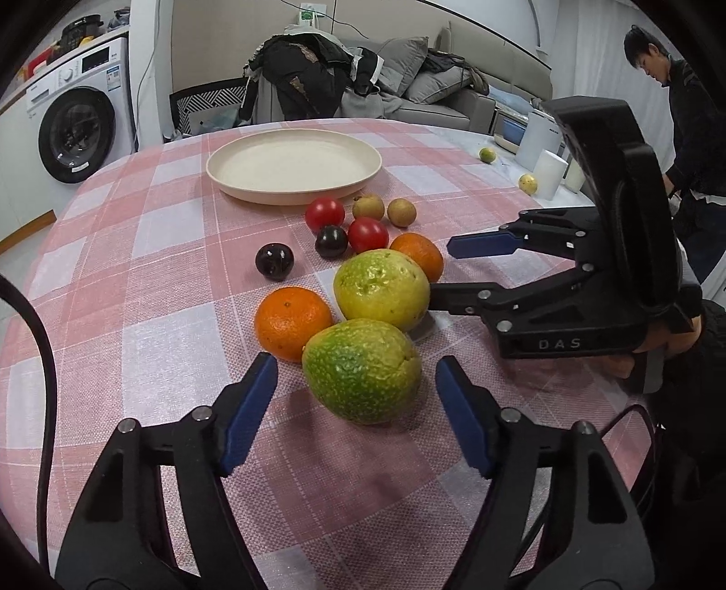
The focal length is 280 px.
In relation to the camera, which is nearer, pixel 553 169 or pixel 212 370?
pixel 212 370

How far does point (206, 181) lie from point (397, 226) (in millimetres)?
219

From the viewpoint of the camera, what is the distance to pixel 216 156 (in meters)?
0.269

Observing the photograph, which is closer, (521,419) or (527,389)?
(521,419)

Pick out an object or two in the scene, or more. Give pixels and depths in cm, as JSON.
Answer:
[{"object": "orange", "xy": [292, 322], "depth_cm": 12.8}, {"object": "paler guava", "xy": [381, 288], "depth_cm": 13.5}, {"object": "greenest guava", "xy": [363, 370], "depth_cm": 10.2}]

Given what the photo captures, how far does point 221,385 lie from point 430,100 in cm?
171.8

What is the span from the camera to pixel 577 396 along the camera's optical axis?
0.141 meters

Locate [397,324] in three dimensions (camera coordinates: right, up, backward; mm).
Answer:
(21, -20, -137)

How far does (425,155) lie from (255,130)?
0.289 meters

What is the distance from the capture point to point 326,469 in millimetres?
108

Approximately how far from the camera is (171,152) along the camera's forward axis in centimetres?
33.9

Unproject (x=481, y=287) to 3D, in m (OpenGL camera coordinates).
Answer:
(0.068, -0.002, -0.139)

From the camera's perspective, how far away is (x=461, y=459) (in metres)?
0.115

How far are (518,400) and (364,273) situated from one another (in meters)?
0.123

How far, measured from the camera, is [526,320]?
11.2 centimetres

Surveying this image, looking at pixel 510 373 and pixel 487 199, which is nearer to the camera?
pixel 510 373

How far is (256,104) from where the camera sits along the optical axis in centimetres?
116.2

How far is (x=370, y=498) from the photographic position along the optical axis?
0.100 m
